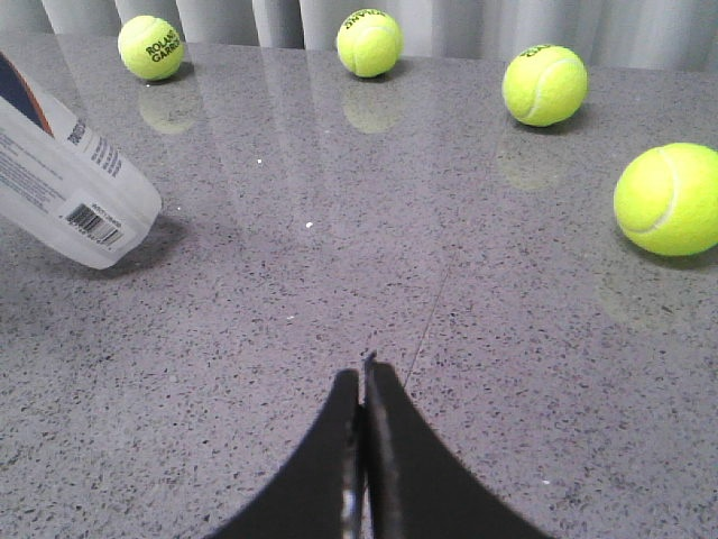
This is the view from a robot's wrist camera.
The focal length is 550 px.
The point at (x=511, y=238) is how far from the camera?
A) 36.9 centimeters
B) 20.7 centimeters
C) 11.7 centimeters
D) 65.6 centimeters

A

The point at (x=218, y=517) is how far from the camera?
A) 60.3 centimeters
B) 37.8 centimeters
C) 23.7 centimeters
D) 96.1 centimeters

C

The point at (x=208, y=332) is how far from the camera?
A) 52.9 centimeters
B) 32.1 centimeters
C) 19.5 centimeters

B

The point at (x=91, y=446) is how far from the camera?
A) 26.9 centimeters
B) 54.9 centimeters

A

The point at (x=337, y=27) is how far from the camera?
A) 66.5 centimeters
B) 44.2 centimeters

A

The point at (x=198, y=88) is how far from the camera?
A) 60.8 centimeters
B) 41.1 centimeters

A

